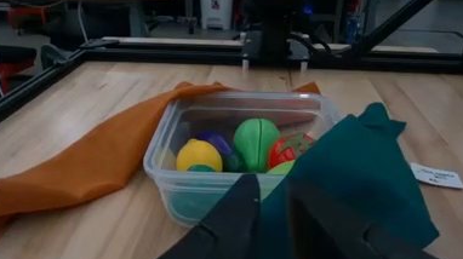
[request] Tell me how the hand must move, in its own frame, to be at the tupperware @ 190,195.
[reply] 4.7 cm left, 9.6 cm down and 17.1 cm forward
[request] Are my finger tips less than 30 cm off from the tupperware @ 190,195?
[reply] Yes
